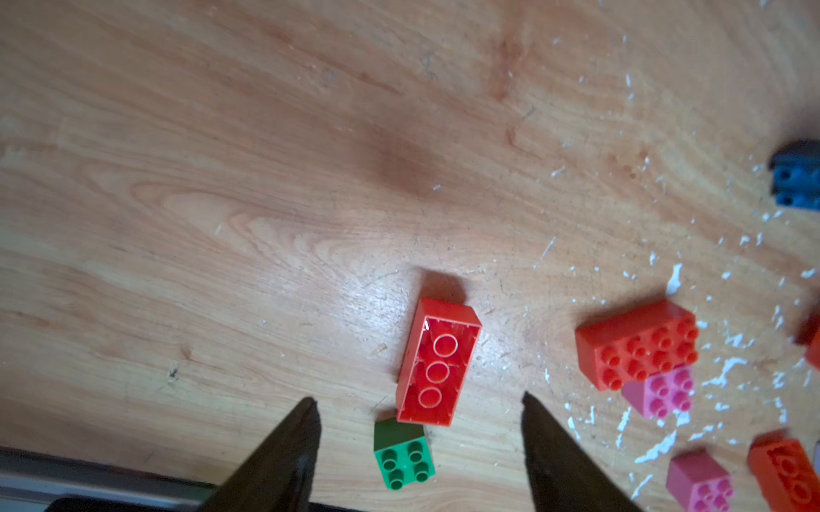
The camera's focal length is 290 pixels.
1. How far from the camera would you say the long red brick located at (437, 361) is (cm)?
15.2 cm
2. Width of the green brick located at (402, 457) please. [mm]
32 mm
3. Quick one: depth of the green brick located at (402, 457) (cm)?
17.3 cm
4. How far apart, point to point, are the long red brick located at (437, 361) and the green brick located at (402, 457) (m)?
0.068 m
